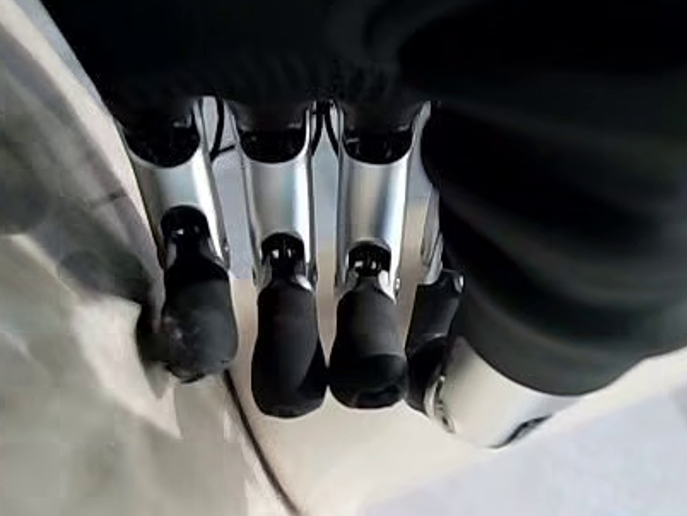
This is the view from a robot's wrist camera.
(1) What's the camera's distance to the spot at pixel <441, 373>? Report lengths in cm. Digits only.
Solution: 10.9
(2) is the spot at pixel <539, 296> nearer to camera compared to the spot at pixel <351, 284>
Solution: yes
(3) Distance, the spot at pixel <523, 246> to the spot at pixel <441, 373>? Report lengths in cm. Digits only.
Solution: 5.0
